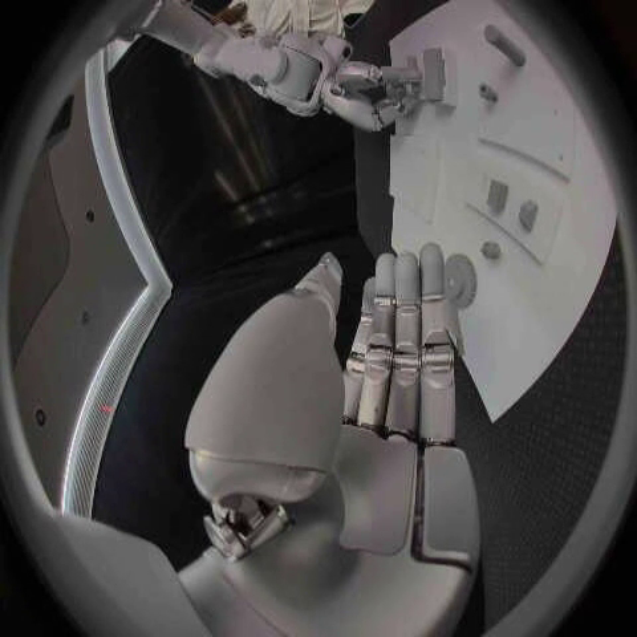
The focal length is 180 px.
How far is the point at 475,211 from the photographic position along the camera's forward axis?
0.152 meters

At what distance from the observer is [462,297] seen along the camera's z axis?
20.0cm

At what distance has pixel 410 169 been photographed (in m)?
0.264

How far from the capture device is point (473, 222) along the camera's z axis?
0.162m

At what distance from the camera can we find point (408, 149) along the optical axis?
248 mm

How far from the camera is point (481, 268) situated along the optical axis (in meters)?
0.167

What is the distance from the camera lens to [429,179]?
0.734 feet

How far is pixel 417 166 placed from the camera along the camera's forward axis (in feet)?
0.795

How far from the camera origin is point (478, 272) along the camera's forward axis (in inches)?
6.80
